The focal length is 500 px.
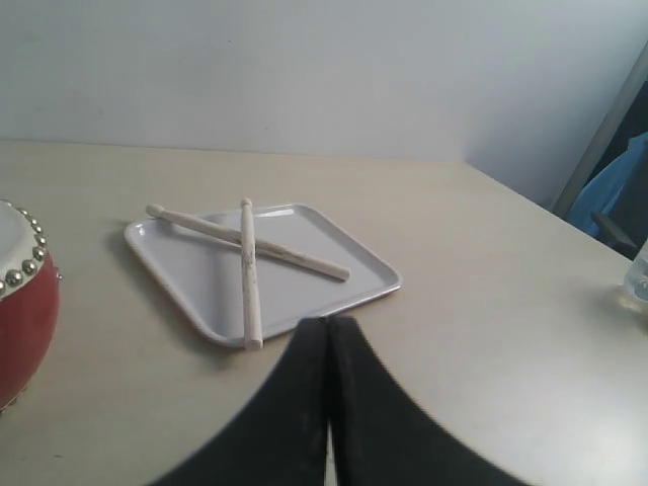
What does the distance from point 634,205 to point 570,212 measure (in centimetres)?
16.3

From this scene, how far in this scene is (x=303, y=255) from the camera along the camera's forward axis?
1.747ft

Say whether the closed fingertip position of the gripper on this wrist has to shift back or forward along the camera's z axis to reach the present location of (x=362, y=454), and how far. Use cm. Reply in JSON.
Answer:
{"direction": "back", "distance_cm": 5.4}

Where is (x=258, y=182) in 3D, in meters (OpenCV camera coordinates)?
(-0.089, -0.053, 0.700)

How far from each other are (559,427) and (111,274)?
1.355 ft

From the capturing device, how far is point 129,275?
44.8cm

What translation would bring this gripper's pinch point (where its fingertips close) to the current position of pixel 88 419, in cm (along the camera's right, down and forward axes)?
(-14.8, 9.3, 19.6)

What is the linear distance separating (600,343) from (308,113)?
52.2cm

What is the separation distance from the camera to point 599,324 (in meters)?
0.631

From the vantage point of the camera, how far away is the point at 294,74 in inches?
29.82

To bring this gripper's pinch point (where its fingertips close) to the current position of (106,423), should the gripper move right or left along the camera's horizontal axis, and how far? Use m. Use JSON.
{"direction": "left", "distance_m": 0.137}

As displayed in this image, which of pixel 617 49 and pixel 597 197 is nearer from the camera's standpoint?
pixel 617 49

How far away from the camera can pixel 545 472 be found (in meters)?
0.389

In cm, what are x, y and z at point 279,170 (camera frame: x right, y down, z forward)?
(-6.5, -7.7, 76.4)

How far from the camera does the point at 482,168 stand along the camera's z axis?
1.180 metres

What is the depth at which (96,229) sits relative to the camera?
0.494 m

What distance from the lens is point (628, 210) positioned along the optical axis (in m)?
1.399

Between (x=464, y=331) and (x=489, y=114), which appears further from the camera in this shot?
(x=489, y=114)

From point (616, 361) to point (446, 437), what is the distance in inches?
23.52

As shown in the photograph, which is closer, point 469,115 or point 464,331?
point 464,331

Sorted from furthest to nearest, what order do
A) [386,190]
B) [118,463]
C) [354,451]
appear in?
[386,190]
[118,463]
[354,451]

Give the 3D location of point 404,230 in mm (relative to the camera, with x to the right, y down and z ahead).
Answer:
(117, 14, 706)

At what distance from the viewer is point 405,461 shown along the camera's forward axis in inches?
2.49

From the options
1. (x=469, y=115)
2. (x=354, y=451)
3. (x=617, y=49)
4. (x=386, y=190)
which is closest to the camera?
(x=354, y=451)

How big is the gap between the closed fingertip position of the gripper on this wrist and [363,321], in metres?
0.378

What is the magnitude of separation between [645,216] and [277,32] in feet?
3.775

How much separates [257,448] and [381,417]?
1.9cm
